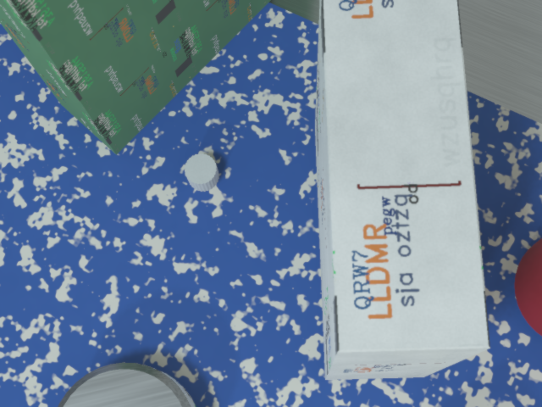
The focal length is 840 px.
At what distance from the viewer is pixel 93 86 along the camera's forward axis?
468 mm

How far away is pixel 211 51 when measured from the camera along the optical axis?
0.564 metres

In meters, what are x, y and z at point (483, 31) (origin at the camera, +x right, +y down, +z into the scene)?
(0.145, -0.117, 0.576)

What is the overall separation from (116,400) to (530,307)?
0.247 metres

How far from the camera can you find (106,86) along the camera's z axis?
481mm

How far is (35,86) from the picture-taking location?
0.575 meters

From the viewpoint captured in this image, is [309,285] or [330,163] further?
[309,285]

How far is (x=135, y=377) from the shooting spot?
48.7cm

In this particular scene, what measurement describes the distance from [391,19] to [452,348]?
14.4cm

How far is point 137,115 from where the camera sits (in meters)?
0.543

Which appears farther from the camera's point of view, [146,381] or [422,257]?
[146,381]

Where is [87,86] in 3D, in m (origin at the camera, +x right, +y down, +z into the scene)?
(-0.101, -0.064, 0.464)

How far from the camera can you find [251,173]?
554 millimetres

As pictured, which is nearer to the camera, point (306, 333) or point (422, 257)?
point (422, 257)

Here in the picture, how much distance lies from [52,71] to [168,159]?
122 millimetres

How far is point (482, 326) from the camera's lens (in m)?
0.333

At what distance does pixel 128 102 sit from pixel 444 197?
0.241 m
